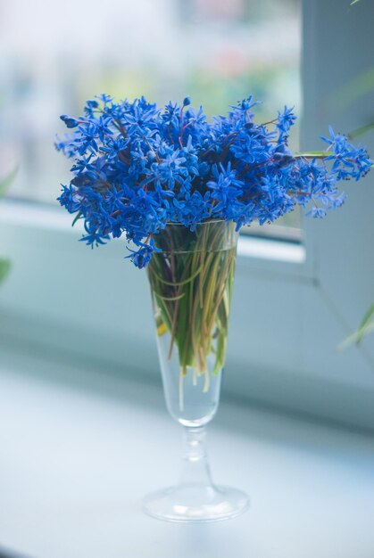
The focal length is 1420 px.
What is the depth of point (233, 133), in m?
0.793
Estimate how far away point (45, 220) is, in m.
1.143
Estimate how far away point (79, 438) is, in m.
0.998
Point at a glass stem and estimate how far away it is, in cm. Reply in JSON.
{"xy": [195, 457], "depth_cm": 88.2}
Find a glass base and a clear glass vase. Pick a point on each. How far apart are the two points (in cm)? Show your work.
Glass base: pixel (195, 504), depth: about 87.7 cm
Clear glass vase: pixel (195, 356), depth: about 85.0 cm
Difference in the image plane: about 9.2 cm
Depth difference = 87.7 - 85.0 = 2.7 cm
Distance = sqrt(difference in the image plane^2 + depth difference^2) = sqrt(9.2^2 + 2.7^2) = 9.6 cm
